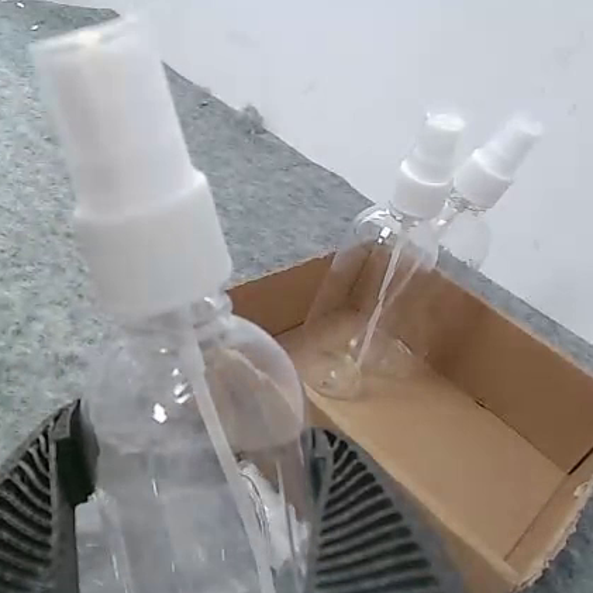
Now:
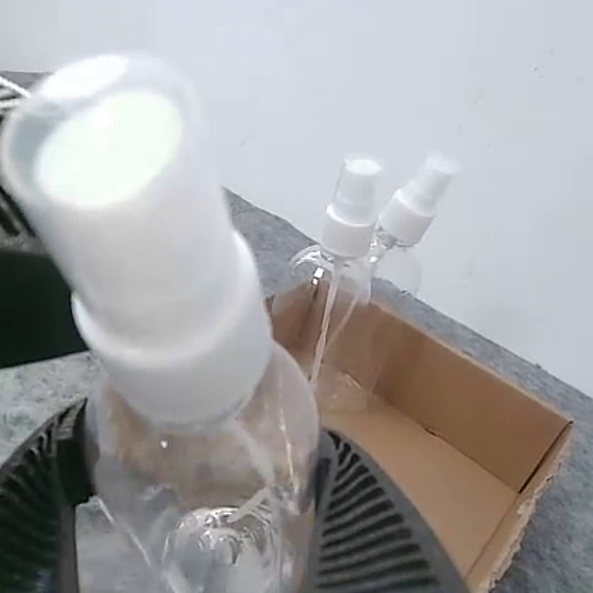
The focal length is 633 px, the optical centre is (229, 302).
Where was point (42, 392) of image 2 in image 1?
[93, 333]
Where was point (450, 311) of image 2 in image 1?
[507, 283]
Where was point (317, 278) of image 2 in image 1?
[383, 237]
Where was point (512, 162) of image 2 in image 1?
[592, 130]
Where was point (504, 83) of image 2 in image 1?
out of view
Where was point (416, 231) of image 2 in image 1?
[491, 195]
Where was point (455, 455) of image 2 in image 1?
[505, 430]
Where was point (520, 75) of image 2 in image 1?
out of view
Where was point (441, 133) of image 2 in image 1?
[519, 94]
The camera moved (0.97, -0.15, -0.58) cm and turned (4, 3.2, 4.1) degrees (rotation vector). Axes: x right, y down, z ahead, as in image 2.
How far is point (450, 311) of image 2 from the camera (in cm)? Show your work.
Same point in image 1: (507, 283)
Lens distortion: small
Corrected for the turn = (507, 283) rotated by (-4, -3.2, -4.1) degrees = (465, 309)
Disparity in x = 465 − 450 = 15 px
Pixels from centre = 465 − 229 = 236 px
Depth = (focal length × move right − pixels from centre × move ahead) / disparity = (633 × 0.97 − 236 × (-0.58)) / 15 = (614.01 − (-136.88)) / 15 = 750.89 / 15 = 50.1 cm
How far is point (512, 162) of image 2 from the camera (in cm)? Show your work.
Same point in image 1: (592, 130)
Lens distortion: small
Corrected for the turn = (592, 130) rotated by (-4, -3.2, -4.1) degrees = (530, 158)
Disparity in x = 530 − 512 = 18 px
Pixels from centre = 530 − 229 = 301 px
Depth = (focal length × move right − pixels from centre × move ahead) / disparity = (633 × 0.97 − 301 × (-0.58)) / 18 = (614.01 − (-174.58)) / 18 = 788.59 / 18 = 43.8 cm
